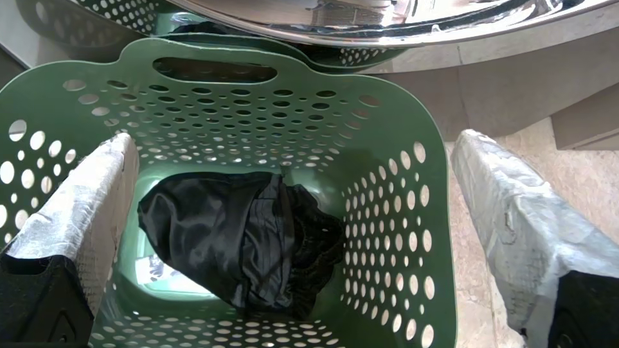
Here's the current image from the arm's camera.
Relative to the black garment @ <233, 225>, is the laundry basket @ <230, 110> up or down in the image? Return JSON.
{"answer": "up"}
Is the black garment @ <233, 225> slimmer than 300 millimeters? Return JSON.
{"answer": true}
